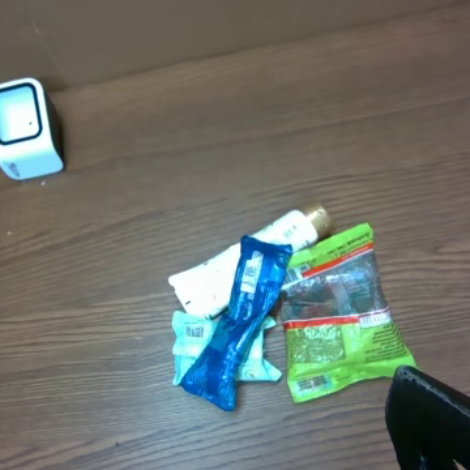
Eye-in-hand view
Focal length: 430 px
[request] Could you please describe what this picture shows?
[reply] A white tube with a gold-coloured cap, a shiny blue wrapper, a light turquoise packet and a green packet with a clear window lie close together, with a white object with a black-edged top off to the left and a dark object at the lower right edge.
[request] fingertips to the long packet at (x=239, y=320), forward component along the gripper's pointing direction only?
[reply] around 31.5 centimetres
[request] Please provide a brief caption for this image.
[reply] Assorted packets and a tube
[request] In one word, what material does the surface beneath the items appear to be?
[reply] Wood
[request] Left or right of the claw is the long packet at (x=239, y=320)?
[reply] right
